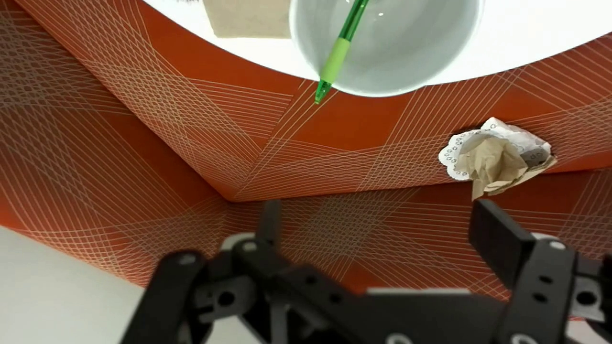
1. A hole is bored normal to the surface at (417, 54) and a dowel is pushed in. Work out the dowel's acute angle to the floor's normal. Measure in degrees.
83
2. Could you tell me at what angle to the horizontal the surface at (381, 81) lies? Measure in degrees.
89
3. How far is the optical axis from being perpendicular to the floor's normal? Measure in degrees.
34
